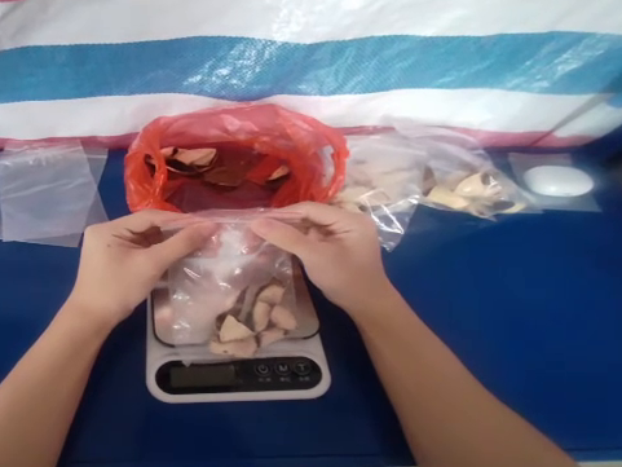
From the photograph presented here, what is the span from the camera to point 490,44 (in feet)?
1.453

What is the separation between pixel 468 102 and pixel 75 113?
43.0 centimetres

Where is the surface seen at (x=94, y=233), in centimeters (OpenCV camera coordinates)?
(-14.5, 0.0, 25.3)

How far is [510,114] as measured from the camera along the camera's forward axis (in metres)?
0.549

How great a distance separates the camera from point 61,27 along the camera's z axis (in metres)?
0.288

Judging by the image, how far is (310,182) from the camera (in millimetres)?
416

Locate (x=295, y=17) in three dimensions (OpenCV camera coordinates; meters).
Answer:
(-0.014, -0.235, 0.343)

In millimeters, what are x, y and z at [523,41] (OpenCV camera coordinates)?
(186, -238, 456)

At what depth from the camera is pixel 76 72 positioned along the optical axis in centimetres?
33.6

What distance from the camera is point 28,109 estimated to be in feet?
1.189

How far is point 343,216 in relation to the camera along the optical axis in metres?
0.307

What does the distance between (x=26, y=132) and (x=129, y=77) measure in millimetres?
143

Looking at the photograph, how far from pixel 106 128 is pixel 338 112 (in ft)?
0.831

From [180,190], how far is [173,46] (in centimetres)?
17.8

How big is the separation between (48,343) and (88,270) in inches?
2.61

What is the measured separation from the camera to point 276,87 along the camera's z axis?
0.409 metres

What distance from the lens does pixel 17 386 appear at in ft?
0.695

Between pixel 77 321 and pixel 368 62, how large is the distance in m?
0.394
